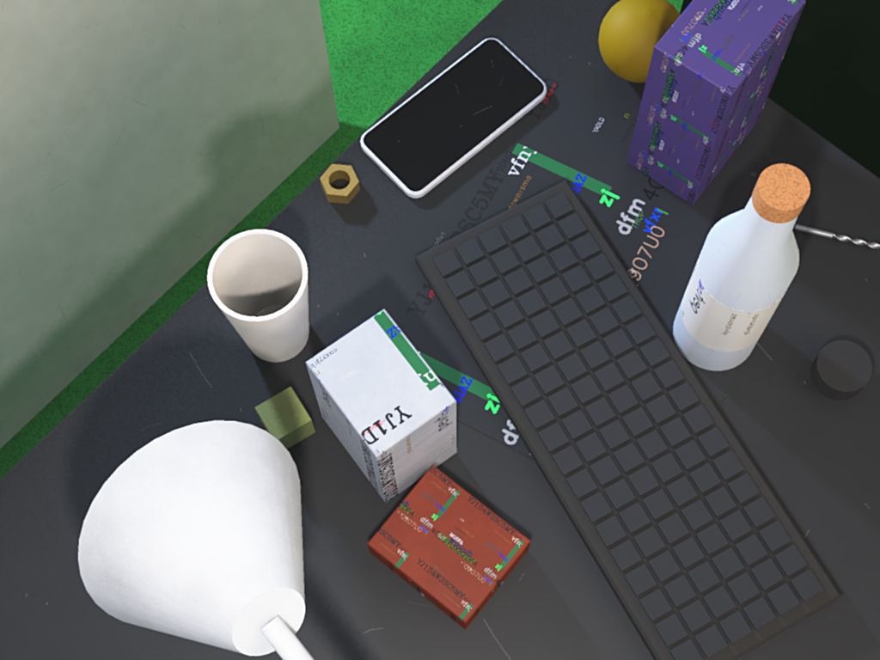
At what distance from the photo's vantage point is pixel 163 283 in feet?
5.847

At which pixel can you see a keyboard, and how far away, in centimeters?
(626, 433), 96.1 centimeters

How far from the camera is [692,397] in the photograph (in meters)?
0.970

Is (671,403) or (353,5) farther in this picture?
(353,5)

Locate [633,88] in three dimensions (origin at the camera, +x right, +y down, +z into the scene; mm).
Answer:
(152, -189, 1080)

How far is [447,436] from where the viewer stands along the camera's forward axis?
922 millimetres

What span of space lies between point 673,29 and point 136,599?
0.501 m

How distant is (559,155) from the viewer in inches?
41.70

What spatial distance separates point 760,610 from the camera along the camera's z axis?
916 millimetres

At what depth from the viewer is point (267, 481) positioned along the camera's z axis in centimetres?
71.9

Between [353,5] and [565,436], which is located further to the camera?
[353,5]

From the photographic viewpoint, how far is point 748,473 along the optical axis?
953 millimetres

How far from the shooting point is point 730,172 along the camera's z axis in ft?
3.452

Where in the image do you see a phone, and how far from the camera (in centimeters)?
(453, 117), 106.3 centimeters

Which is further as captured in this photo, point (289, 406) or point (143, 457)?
point (289, 406)

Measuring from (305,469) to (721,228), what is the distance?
33.4 cm

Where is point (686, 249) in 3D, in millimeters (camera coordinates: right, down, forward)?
(184, -60, 1029)

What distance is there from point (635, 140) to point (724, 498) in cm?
27.1
